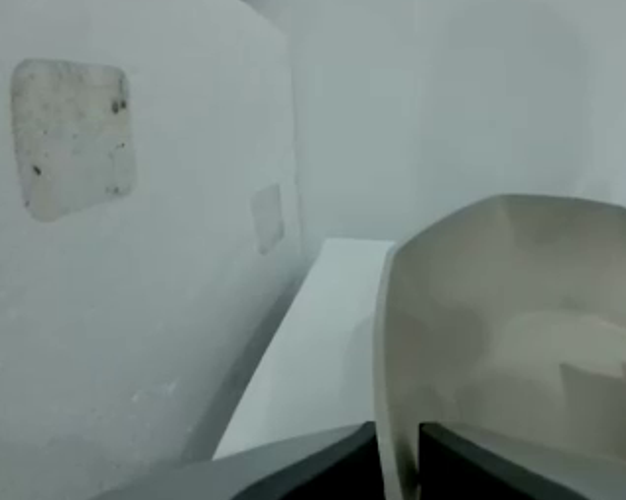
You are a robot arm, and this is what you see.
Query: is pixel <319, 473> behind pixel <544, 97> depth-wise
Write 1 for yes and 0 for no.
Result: 0
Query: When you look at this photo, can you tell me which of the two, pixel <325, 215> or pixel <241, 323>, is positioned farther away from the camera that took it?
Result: Pixel <325, 215>
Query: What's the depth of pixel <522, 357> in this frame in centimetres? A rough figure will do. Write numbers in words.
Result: Fifteen centimetres
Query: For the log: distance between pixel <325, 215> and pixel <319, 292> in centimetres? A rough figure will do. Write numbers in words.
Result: Twelve centimetres
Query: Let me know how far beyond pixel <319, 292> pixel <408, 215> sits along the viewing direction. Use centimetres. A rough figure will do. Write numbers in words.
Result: Seven centimetres
